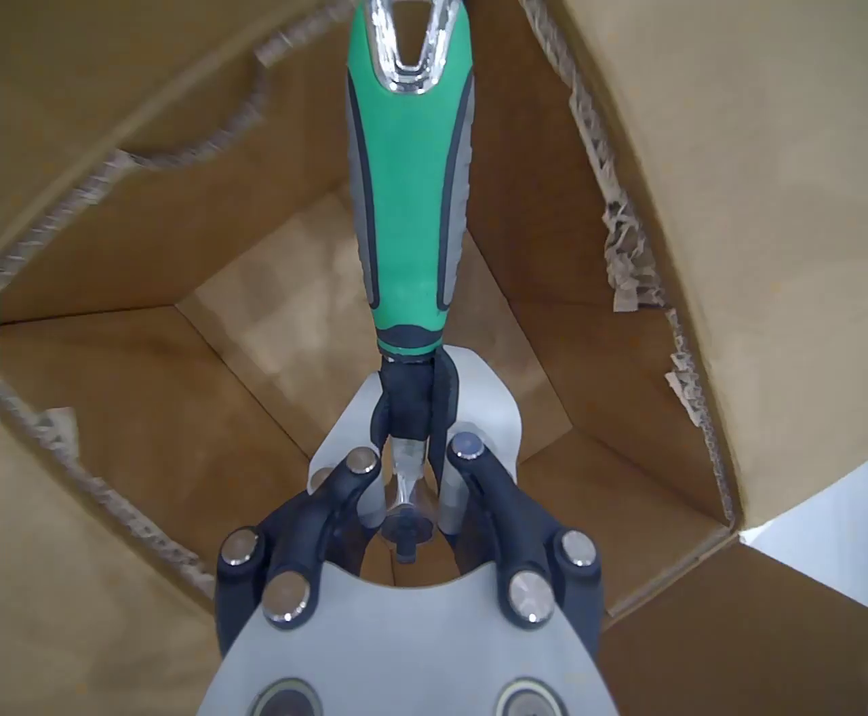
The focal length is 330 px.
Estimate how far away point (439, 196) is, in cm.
7.7
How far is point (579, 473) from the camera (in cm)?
28.3
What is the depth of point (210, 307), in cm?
24.4
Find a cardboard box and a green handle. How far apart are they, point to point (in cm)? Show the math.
Cardboard box: pixel (194, 324), depth ≈ 24.4 cm
Green handle: pixel (408, 137), depth ≈ 7.0 cm
Offset in the image plane ≈ 17.5 cm
Depth offset = 24.4 - 7.0 = 17.4 cm
Straight-line distance = √(offset in the image plane² + depth offset²) = √(17.5² + 17.4²) = 24.7 cm
